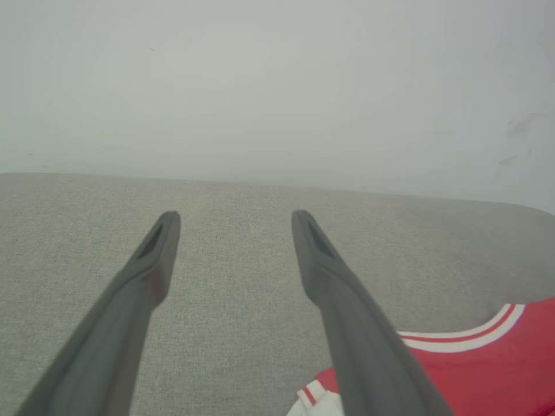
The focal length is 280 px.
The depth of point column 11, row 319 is 199mm.
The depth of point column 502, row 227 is 477mm.
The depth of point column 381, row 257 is 347mm.
